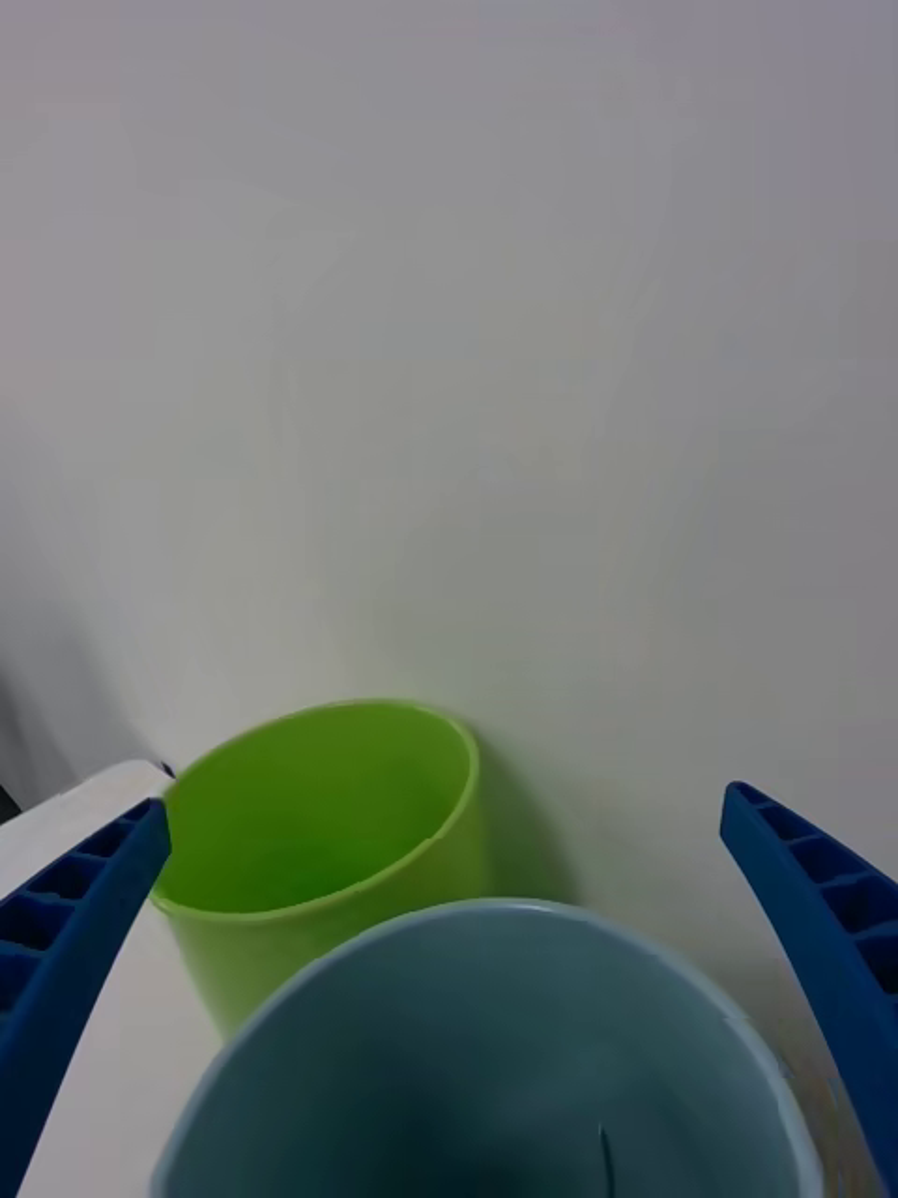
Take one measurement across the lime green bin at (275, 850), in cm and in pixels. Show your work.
True size ≈ 14.6 cm
Edges: (171, 918), (477, 752)
Apparent size = sqrt((477 - 171)^2 + (918 - 752)^2) = 348 px
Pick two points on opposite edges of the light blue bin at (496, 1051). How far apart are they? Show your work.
True size ≈ 15.5 cm
Edges: (227, 1049), (766, 1049)
Apparent size = 766 - 227 = 539 px
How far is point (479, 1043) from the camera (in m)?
0.263
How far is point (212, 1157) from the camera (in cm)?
20.6
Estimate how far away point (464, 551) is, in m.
0.324
